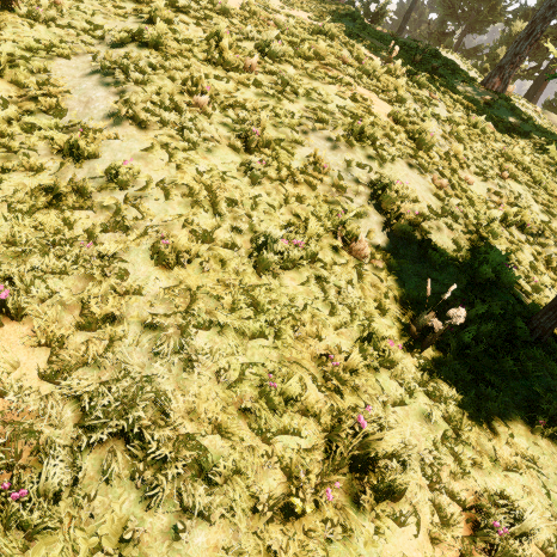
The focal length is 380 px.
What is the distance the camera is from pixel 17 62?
5.24 meters

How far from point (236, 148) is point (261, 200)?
1039mm

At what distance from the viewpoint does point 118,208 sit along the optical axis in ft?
13.0

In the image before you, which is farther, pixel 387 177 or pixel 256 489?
pixel 387 177

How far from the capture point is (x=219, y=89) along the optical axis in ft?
20.4

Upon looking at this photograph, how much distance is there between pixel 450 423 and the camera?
4.01 metres

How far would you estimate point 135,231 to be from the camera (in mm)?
3856

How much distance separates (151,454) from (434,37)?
65410mm

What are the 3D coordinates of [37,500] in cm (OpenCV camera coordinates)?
(-148, 135, 226)

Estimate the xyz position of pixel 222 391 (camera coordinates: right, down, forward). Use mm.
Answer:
(-461, 897, 3080)

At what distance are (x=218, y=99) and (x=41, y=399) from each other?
5136mm

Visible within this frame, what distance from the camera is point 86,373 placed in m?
2.84

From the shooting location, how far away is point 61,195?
157 inches

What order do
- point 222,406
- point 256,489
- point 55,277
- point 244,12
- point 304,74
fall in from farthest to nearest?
1. point 244,12
2. point 304,74
3. point 55,277
4. point 222,406
5. point 256,489

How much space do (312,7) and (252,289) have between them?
63.6 ft

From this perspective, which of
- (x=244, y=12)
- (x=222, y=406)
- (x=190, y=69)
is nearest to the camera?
(x=222, y=406)

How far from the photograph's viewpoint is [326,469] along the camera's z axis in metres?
3.03

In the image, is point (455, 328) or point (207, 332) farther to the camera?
point (455, 328)

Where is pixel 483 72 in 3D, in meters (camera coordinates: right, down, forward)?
(22.67, -23.24, 44.43)

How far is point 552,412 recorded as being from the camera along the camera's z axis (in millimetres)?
4393

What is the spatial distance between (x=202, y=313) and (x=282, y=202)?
2.43 metres

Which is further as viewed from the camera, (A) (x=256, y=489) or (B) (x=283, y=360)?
(B) (x=283, y=360)

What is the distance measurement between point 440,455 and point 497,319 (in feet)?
8.50
